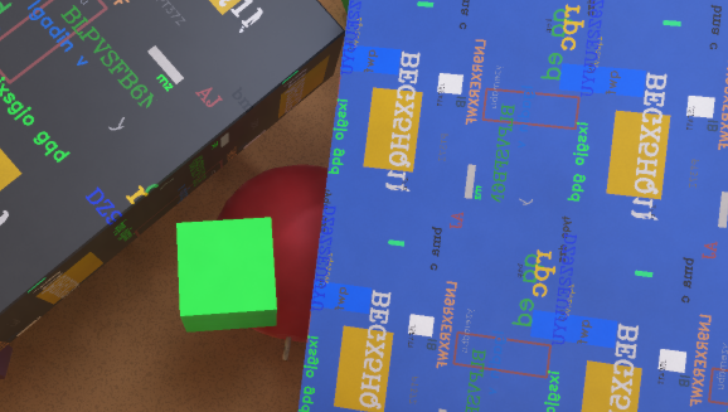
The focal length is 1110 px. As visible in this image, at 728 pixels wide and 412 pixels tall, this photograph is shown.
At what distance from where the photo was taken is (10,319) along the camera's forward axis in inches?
16.58

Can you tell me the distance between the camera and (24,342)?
0.520m

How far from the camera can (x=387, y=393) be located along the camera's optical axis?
399mm

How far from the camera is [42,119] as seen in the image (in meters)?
0.414

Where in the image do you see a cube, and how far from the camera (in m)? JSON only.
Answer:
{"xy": [226, 275], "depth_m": 0.413}

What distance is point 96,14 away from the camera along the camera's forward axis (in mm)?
423

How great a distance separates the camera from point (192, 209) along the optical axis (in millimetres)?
543

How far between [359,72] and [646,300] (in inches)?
5.15

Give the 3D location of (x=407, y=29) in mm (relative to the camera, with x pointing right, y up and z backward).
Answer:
(16, 64, -403)

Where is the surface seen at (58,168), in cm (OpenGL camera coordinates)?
(-11.3, 1.4, -41.2)

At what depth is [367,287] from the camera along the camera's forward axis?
15.84 inches

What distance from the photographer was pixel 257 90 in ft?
1.393
